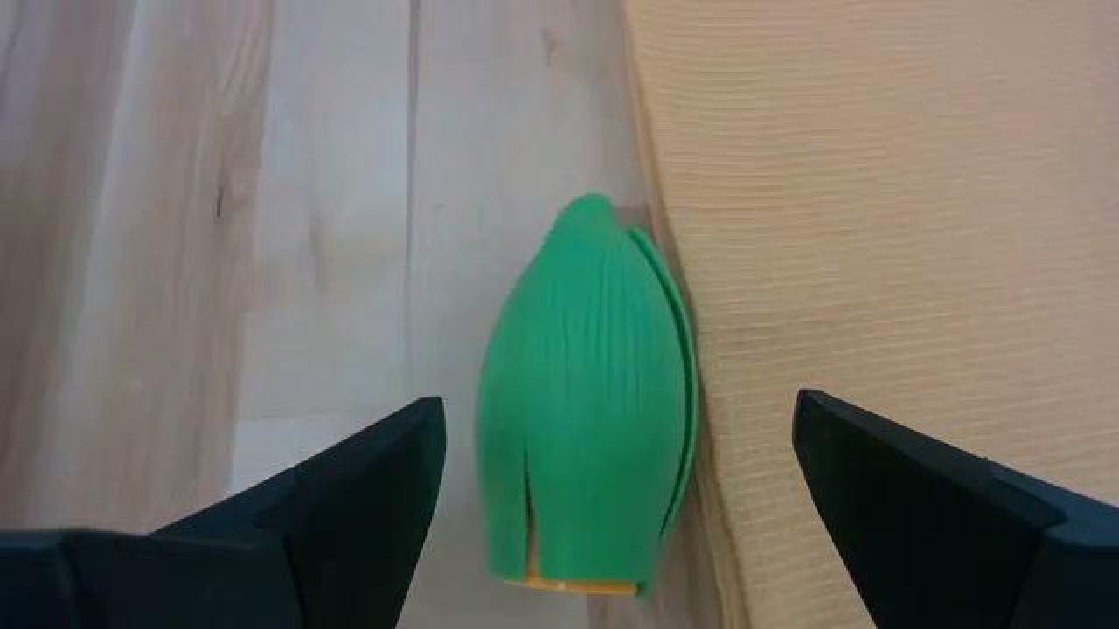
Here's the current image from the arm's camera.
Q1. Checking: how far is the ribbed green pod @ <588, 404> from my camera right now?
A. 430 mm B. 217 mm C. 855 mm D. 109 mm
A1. D. 109 mm

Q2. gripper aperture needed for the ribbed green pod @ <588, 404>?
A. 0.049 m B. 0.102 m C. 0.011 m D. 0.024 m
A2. A. 0.049 m

